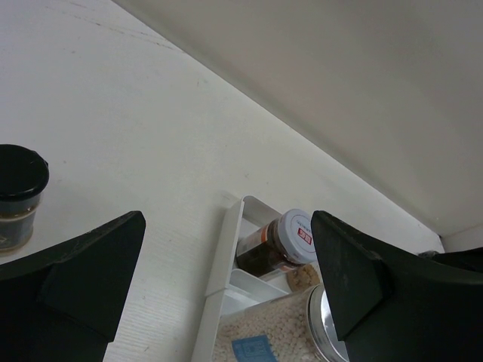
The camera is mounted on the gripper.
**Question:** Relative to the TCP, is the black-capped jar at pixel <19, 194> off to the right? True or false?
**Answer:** false

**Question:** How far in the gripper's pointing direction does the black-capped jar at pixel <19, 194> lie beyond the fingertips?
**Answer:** 2.4 centimetres

